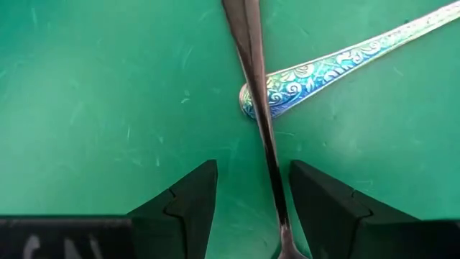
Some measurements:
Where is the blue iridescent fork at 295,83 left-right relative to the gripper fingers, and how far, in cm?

For the blue iridescent fork at 295,83: 1.8 cm right.

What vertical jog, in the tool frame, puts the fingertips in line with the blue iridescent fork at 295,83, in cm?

The up/down offset of the blue iridescent fork at 295,83 from the tool axis, in gripper coordinates, is 3.9 cm up.

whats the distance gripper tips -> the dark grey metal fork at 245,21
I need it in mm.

It measures 67 mm.

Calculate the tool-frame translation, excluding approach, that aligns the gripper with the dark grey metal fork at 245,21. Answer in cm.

To line the gripper up with the dark grey metal fork at 245,21 in its own frame, it should move 0.4 cm left and 6.5 cm up.

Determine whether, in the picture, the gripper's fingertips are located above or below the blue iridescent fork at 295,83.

The gripper's fingertips appear below the blue iridescent fork at 295,83 in the picture.

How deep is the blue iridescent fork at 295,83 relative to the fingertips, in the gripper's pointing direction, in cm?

Close to 0.9 cm.

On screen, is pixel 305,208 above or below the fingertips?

Pixel 305,208 appears below the fingertips in the camera image.

